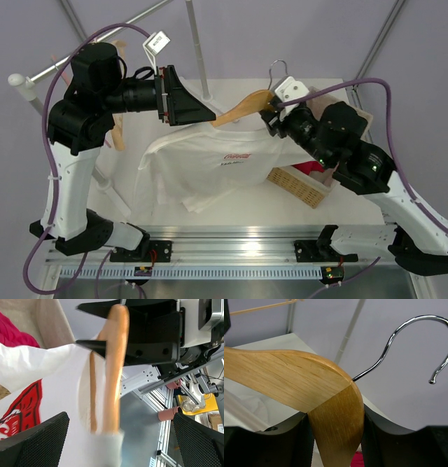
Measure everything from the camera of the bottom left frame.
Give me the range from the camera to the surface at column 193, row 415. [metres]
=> About 2.193 metres.
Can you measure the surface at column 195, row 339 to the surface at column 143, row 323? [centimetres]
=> About 7.6 centimetres.
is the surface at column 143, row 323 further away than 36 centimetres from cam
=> Nope.
